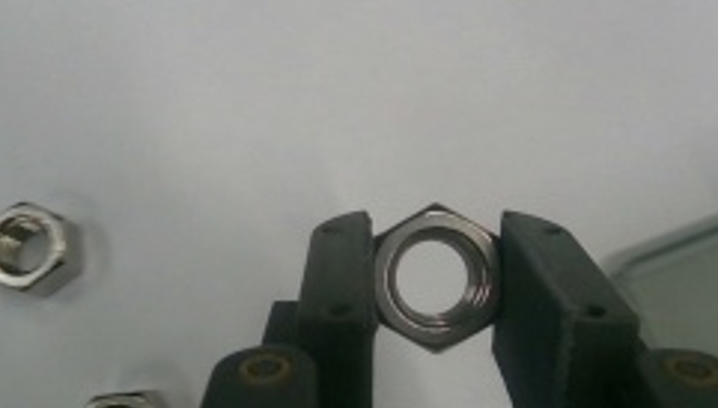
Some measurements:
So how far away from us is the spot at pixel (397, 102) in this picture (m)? 0.182 m
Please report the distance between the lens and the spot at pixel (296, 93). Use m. 0.183 m
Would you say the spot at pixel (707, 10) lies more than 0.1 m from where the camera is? yes
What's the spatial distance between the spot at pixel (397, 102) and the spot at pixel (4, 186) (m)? 0.109 m
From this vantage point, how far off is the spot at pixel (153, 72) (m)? 0.185 m
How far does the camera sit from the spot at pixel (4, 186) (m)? 0.177 m
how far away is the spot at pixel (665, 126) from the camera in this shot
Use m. 0.179 m
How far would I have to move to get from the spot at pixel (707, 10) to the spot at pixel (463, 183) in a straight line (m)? 0.090 m
